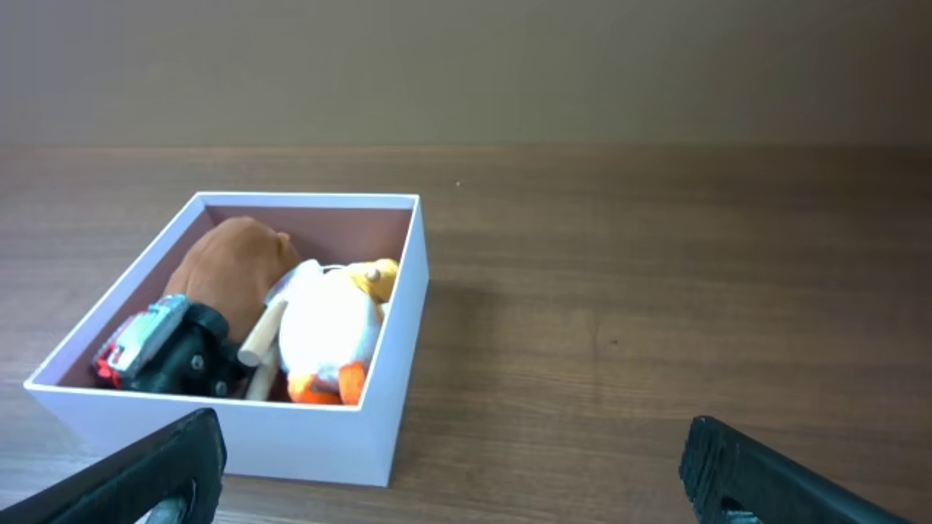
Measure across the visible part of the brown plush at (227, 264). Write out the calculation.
Real size ≈ 5.9 cm
Endpoints: (197, 243), (266, 292)
Size in the image = sqrt((266 - 197)^2 + (292 - 243)^2) = 85 px
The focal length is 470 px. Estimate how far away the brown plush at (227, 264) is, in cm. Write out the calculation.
Depth = focal length * real size / size in the image = 470 * 5.9 / 85 = 32.6 cm
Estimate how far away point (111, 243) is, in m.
0.492
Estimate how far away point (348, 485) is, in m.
0.296
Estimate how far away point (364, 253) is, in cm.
41.7
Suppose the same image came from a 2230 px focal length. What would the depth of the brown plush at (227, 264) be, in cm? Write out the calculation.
Depth = focal length * real size / size in the image = 2230 * 5.9 / 85 = 154.8 cm
